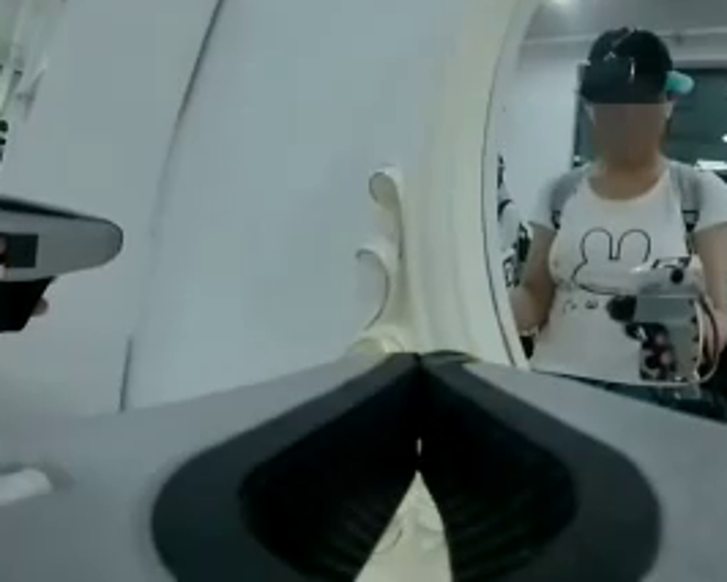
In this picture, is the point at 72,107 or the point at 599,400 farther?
the point at 72,107

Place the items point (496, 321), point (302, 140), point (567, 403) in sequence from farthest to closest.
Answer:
point (302, 140) > point (496, 321) > point (567, 403)

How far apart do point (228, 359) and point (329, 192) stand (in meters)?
0.262

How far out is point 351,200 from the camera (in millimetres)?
412

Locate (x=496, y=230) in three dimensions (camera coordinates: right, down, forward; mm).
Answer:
(92, -39, 277)

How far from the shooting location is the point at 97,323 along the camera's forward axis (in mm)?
720

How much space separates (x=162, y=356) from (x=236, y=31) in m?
0.560

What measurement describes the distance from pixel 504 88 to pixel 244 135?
405 mm

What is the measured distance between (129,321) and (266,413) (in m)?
0.796

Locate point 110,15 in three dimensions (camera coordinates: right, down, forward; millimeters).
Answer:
(-449, -422, 541)

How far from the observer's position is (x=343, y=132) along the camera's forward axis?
425 mm

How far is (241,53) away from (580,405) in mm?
689

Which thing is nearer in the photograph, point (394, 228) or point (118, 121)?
point (394, 228)

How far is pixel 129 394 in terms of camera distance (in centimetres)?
77.1

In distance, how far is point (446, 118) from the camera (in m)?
0.279

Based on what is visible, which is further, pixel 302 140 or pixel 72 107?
pixel 72 107

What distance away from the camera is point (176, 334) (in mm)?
650

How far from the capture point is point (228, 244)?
56.1 cm

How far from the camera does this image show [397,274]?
0.320m

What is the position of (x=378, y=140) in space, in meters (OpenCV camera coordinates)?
(0.013, -0.147, 0.389)

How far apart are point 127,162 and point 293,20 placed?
0.392 meters

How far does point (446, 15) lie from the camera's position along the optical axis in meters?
0.333

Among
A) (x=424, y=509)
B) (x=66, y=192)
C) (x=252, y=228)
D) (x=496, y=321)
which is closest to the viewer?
(x=496, y=321)
